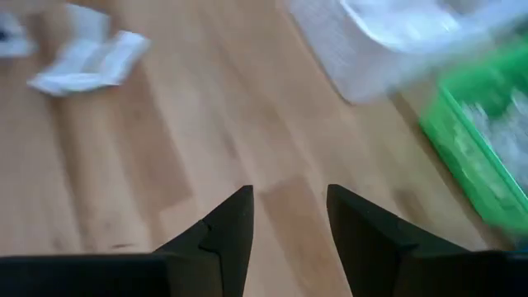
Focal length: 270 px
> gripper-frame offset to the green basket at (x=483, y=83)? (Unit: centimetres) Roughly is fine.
right 15; up 3; forward 11
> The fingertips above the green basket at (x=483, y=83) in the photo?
no
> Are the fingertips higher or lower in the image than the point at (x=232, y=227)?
higher
